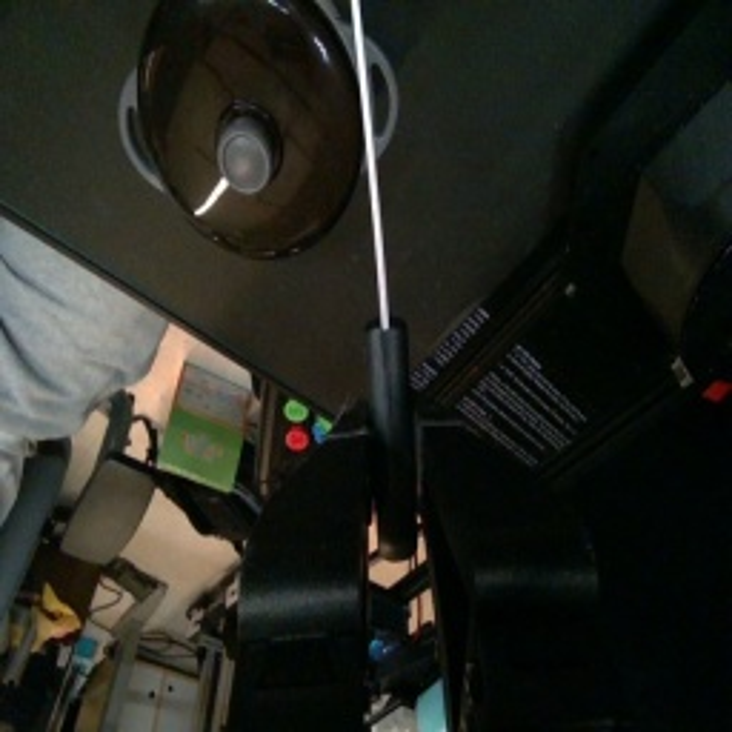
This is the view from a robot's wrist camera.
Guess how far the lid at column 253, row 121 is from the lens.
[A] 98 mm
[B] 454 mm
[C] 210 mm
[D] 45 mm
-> C
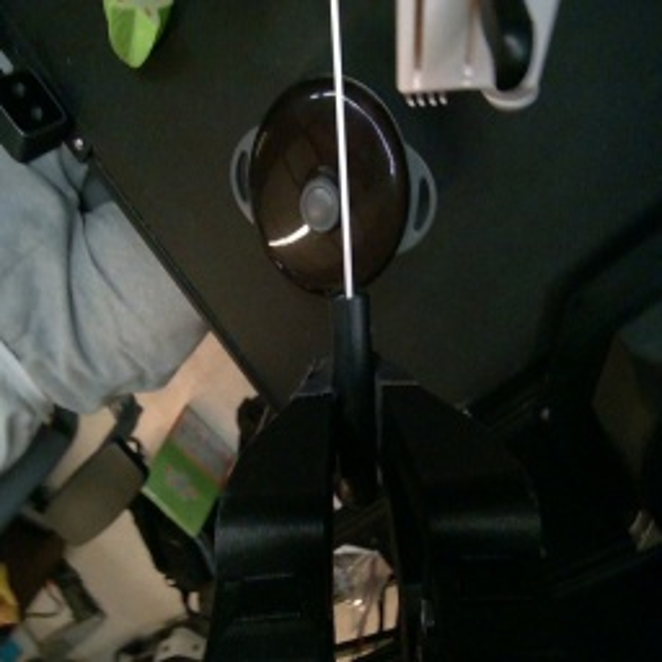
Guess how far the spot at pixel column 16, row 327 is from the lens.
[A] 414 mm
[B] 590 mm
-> B
